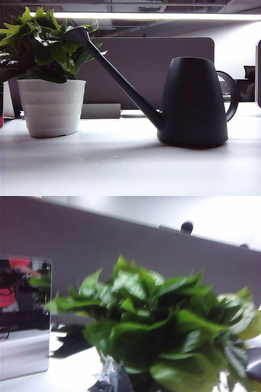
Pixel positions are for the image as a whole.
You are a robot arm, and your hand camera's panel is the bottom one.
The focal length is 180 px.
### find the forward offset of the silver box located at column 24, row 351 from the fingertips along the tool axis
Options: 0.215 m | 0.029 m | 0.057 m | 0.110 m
0.215 m

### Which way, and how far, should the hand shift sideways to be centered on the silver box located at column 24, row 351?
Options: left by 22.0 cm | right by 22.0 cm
left by 22.0 cm

